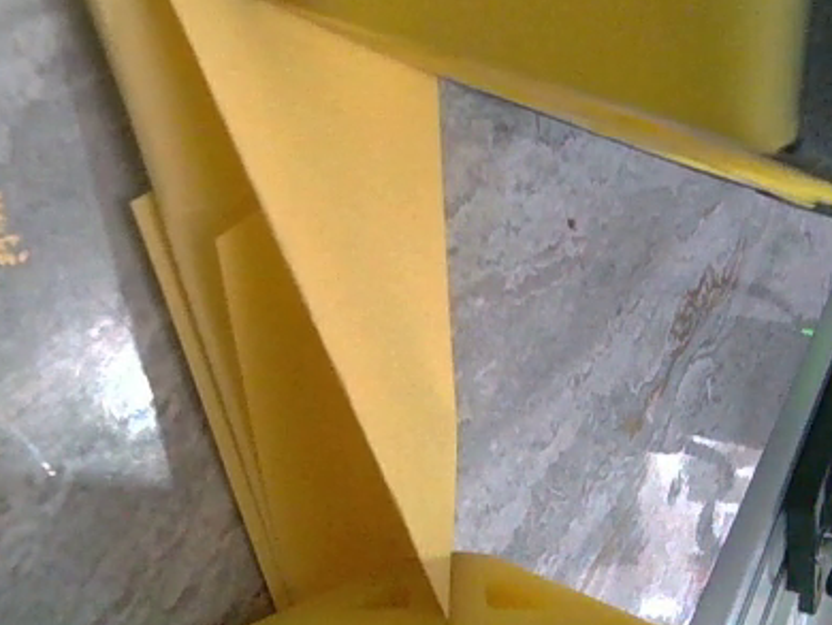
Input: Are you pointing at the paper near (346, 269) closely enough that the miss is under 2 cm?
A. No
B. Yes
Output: A.
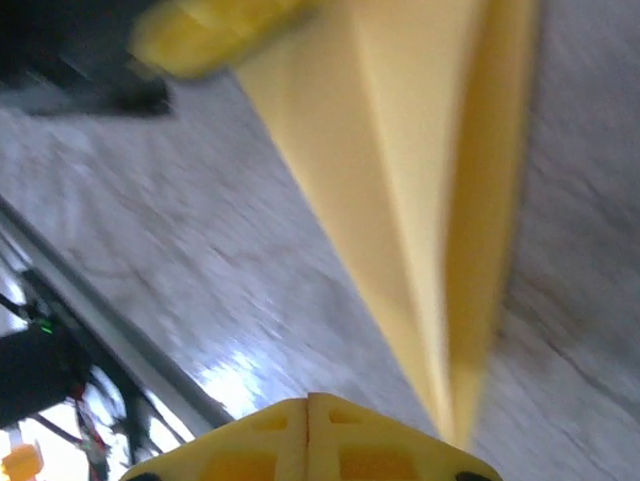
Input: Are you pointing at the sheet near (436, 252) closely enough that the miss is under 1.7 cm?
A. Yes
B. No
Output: B.
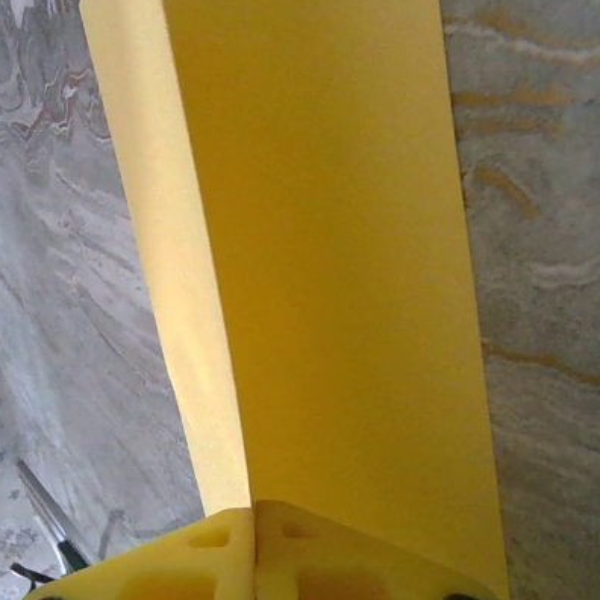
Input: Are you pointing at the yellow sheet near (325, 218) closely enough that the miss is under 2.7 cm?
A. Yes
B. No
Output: B.
